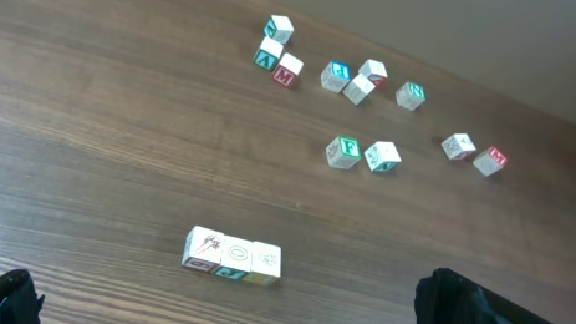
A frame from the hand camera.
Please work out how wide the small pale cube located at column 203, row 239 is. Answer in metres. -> Somewhere near 0.035 metres.
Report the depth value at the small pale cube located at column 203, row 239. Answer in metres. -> About 0.369 metres.
